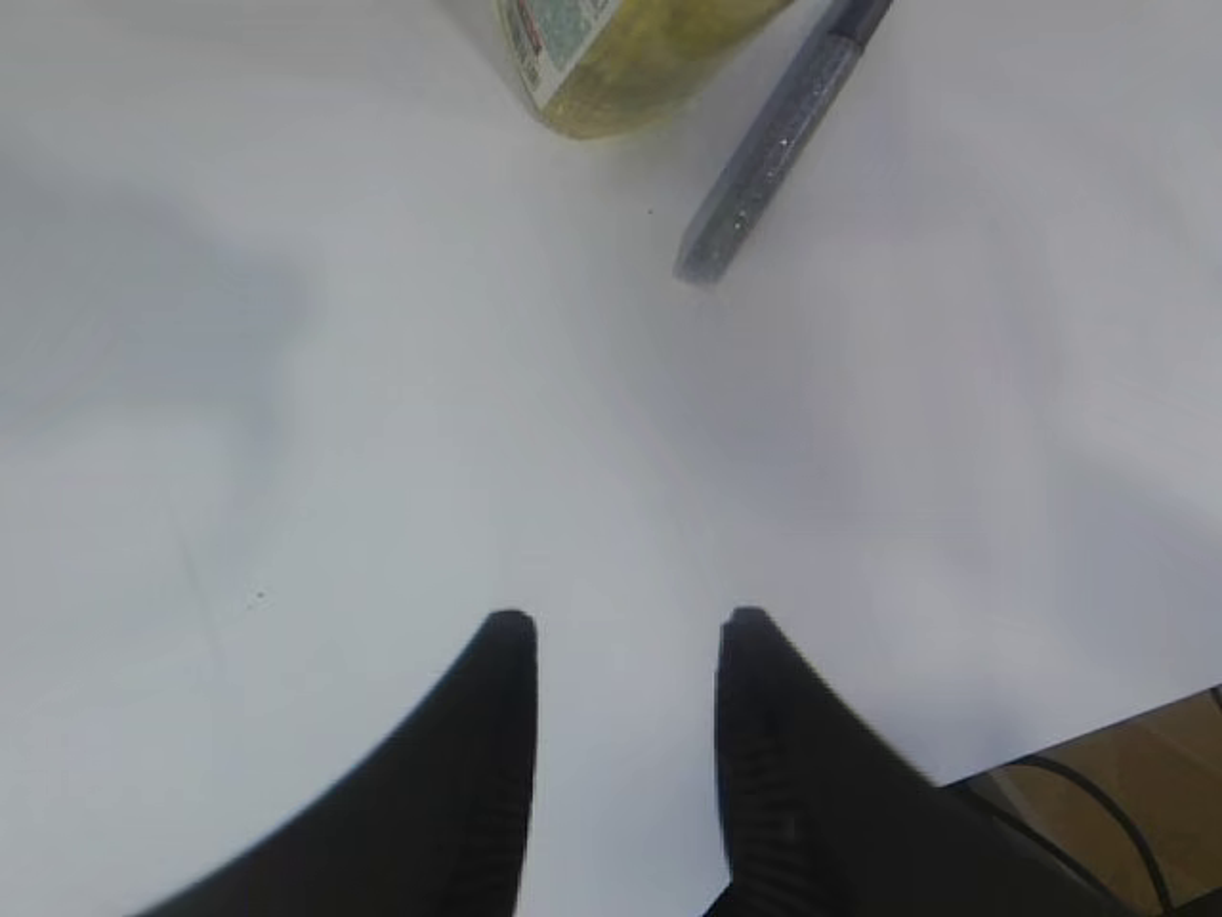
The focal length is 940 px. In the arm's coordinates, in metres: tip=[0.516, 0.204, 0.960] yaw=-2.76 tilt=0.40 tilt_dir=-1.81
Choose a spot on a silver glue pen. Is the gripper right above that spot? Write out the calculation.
Silver glue pen: at (825, 62)
Where the gripper would land: (480, 498)
Error right in the image ≈ 0.118 m
Error up in the image ≈ 0.148 m
Image right, in the arm's axes = (cos(yaw), sin(yaw)) = (cos(-2.76), sin(-2.76)) = (-0.928, -0.372)
Image up, in the arm's axes = (-sin(yaw), cos(yaw)) = (0.372, -0.928)
Move = error right * image right + error up * image up = 0.118 * (-0.928, -0.372) + 0.148 * (0.372, -0.928) = (-0.054, -0.181) m
Goal = tip + move = (0.516, 0.204) + (-0.054, -0.181) = (0.462, 0.023) m
Distance to move = sqrt((-0.054)^2 + (-0.181)^2) = 0.189 m
Lined up (within 0.02 m)? 0.189 >= 0.02, so no
